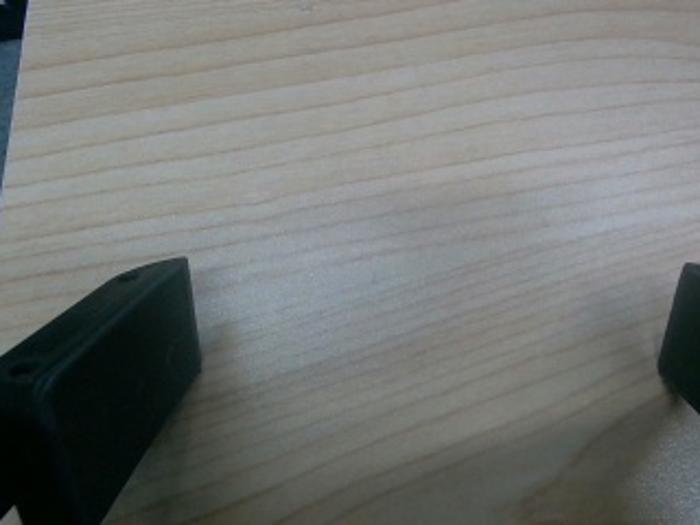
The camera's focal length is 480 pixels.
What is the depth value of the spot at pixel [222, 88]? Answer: 13.3 centimeters.
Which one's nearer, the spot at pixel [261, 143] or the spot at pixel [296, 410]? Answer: The spot at pixel [296, 410].
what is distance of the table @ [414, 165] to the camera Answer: 11.9 centimeters.
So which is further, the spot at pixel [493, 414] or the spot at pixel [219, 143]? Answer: The spot at pixel [219, 143].
